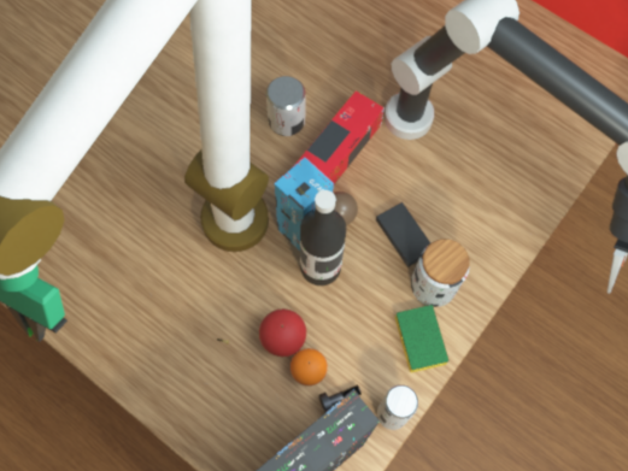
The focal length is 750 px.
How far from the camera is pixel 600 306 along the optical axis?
201.6cm

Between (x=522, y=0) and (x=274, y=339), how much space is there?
93.6 centimetres

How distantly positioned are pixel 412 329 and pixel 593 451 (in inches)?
33.33

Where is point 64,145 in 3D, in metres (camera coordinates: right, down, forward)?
(-0.262, -0.095, 0.796)

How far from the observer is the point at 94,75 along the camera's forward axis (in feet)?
2.540

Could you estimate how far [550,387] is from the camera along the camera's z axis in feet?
6.349

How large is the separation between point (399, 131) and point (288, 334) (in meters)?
0.471

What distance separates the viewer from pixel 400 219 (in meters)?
1.409

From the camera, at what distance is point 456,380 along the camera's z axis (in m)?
1.939

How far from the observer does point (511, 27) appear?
1.084 m

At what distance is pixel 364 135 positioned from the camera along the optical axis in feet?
4.714

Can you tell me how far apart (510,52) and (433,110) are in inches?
15.68

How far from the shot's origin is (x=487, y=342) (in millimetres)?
1976

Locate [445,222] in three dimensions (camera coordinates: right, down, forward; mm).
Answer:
(251, -25, 1433)

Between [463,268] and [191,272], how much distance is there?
493 mm

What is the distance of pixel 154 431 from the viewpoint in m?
1.284

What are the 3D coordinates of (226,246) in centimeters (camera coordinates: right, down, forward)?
(-15.9, 1.9, 137.6)

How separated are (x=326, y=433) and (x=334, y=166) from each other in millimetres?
551
